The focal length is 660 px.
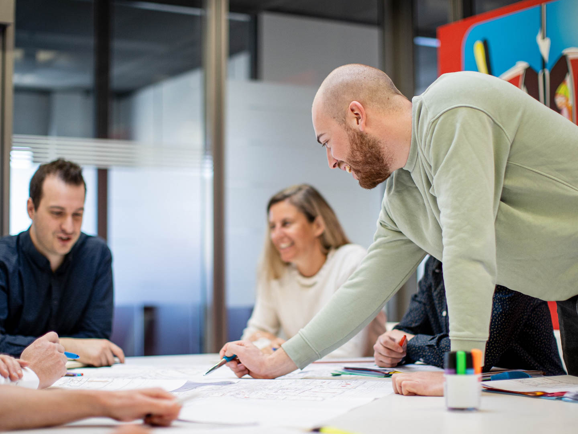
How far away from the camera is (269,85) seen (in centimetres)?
439

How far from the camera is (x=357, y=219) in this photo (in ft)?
14.7

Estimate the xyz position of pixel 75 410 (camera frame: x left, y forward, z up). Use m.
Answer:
(0.36, 1.10, -0.32)

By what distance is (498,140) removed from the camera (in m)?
1.45

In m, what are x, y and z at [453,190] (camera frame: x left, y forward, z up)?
(-0.34, 1.37, 0.05)

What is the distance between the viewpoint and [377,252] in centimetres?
187

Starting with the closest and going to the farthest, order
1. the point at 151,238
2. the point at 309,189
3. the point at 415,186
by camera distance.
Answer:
the point at 415,186 < the point at 309,189 < the point at 151,238

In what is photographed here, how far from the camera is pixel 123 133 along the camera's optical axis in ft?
13.3

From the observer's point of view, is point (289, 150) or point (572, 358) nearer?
point (572, 358)

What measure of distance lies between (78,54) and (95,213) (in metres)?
0.99

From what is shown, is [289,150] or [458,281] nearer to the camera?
[458,281]

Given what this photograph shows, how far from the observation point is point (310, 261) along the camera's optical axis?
10.6 ft

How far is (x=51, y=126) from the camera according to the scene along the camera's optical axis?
385 centimetres

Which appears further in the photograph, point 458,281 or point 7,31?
point 7,31

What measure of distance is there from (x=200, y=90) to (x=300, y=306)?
175cm

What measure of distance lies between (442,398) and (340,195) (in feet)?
10.2

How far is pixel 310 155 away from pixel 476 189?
10.2 ft

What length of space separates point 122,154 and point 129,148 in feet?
0.20

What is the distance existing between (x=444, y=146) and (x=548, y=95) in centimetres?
202

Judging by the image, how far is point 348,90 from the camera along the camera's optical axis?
64.9 inches

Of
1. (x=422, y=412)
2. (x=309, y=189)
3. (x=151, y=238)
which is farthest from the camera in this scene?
(x=151, y=238)

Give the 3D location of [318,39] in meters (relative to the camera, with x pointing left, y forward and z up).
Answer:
(-0.20, 4.58, 1.23)

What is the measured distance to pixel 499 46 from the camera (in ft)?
11.2
